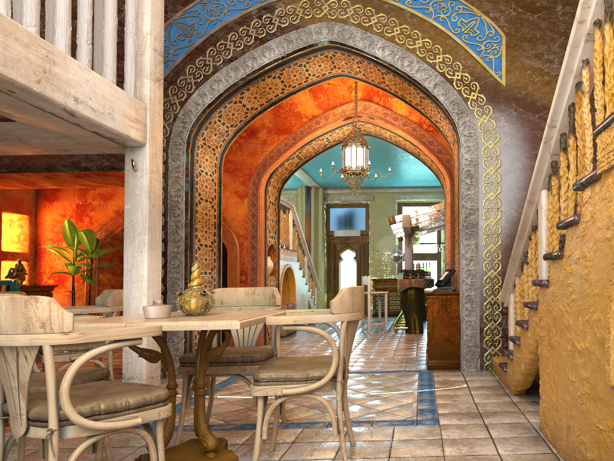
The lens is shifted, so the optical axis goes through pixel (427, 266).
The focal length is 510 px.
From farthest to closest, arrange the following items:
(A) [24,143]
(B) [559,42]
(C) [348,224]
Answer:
(C) [348,224] → (B) [559,42] → (A) [24,143]

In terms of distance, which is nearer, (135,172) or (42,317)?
(42,317)

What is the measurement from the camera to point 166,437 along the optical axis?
3.21m

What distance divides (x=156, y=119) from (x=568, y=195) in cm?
385

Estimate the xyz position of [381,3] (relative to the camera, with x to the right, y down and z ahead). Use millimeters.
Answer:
(-719, -3527, 6850)

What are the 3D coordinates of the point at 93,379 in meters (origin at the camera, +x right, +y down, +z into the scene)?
(-2.05, 0.68, 3.13)

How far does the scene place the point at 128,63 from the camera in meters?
4.42

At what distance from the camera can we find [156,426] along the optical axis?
2.60 m

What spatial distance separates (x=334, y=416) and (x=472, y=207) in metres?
4.12

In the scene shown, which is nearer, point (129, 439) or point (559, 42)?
point (129, 439)

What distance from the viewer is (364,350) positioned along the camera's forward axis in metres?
8.92

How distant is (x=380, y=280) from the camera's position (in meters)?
17.1

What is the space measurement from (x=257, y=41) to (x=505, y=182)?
383cm

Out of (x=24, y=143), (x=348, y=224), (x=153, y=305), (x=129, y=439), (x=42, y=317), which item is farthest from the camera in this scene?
(x=348, y=224)

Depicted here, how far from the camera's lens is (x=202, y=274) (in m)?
7.17

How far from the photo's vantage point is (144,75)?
4643mm

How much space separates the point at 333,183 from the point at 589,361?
15.0 m

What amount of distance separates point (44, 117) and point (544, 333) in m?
4.08

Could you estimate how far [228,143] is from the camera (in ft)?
25.6

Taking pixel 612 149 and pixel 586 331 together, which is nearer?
pixel 612 149

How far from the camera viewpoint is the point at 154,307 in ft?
10.1

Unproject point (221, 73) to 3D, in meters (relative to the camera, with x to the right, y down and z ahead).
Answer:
(-2.78, -2.54, 6.70)

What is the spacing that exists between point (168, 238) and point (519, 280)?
4556 mm
